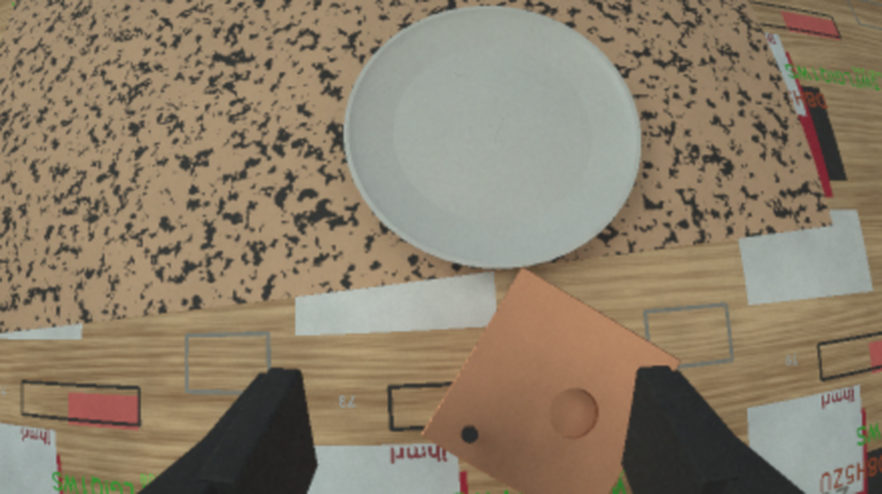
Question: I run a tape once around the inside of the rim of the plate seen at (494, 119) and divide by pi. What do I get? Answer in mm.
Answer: 145

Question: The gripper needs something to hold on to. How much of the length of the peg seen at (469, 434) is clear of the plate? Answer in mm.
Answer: 7

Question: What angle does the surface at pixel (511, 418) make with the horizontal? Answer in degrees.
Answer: 0

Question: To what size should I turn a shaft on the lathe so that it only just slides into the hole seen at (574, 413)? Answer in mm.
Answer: 16

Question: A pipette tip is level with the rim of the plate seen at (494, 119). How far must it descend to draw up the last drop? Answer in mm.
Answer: 8

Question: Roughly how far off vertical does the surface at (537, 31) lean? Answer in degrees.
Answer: 69

